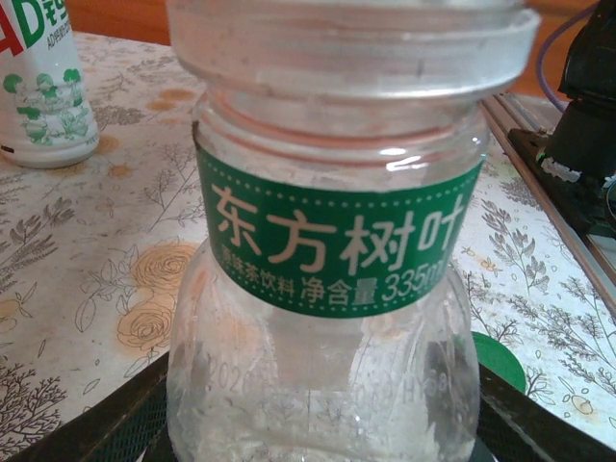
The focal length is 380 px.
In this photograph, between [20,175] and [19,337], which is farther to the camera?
[20,175]

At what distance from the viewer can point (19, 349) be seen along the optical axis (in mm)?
161

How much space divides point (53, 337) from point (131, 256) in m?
0.059

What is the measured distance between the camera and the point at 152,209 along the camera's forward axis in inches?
9.94

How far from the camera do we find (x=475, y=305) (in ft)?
0.713

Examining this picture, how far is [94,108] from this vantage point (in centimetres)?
37.3

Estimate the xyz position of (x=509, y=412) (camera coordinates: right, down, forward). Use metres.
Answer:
(0.033, 0.030, 0.061)

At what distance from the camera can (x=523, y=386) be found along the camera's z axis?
166mm

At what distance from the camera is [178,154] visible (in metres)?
0.318

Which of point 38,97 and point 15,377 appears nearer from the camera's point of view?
point 15,377

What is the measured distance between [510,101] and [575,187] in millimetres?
301

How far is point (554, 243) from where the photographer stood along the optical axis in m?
0.282

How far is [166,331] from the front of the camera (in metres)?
0.178

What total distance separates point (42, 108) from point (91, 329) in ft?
0.552

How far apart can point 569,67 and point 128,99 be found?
420 mm

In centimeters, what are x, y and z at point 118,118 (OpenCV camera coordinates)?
(-18.3, -10.7, 35.9)

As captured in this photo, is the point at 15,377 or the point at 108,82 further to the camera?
the point at 108,82
